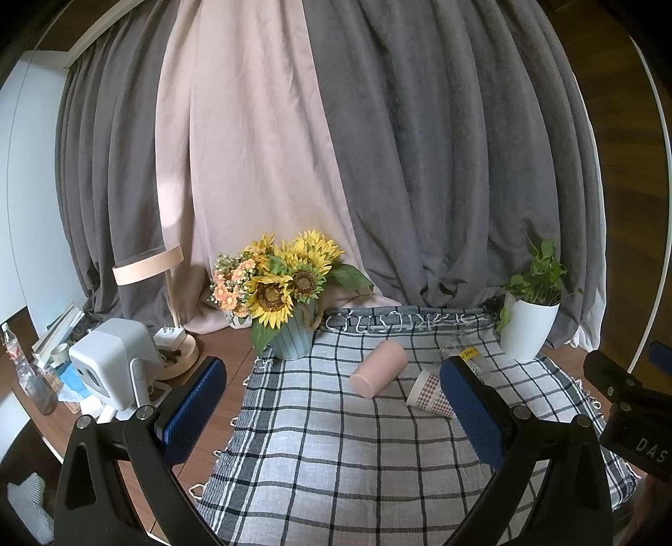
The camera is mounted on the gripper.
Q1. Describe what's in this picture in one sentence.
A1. A gripper with dark blue pads reaches over a wooden table with a black-and-white checked cloth, cups lying on their sides, sunflowers in a vase, a potted plant and a lamp, with grey and pink curtains behind.

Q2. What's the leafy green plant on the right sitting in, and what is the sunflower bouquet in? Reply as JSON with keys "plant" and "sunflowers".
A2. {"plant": "white pot", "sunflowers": "light blue-grey ribbed vase"}

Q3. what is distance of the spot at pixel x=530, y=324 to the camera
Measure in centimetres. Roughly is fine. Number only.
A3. 43

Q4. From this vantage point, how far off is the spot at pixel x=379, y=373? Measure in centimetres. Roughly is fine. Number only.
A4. 45

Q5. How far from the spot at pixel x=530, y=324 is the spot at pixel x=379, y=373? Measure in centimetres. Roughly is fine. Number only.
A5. 35

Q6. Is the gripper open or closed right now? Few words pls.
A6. Open, jaws apart

